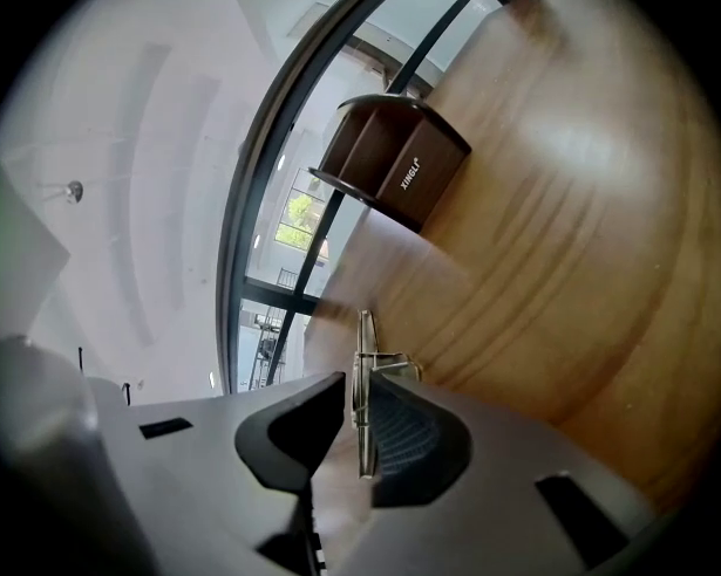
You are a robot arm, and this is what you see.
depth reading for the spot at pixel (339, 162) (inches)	7
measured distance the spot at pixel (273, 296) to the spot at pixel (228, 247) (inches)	8
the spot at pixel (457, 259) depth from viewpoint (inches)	5
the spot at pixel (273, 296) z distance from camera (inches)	20
